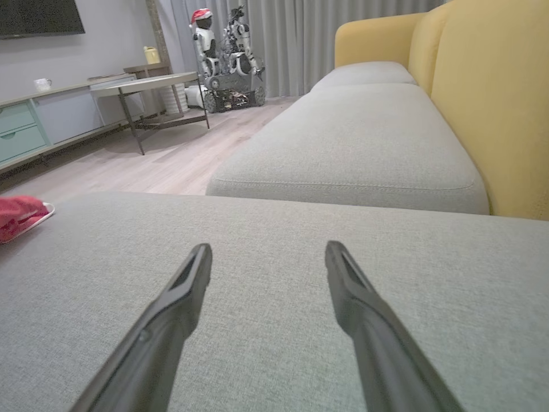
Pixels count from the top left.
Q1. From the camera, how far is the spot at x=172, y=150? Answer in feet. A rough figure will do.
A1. 7 feet

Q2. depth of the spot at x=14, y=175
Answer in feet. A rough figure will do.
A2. 7 feet

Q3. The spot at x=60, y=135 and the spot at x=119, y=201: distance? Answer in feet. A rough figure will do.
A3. 7 feet

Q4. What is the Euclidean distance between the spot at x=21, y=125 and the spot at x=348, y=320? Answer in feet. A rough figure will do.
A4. 8 feet

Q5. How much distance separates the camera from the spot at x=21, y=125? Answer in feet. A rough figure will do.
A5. 6 feet

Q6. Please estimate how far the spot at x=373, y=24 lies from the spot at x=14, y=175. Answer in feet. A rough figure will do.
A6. 10 feet

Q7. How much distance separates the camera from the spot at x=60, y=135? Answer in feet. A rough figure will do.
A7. 7 feet

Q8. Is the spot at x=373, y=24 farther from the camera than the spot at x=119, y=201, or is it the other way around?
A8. the spot at x=373, y=24

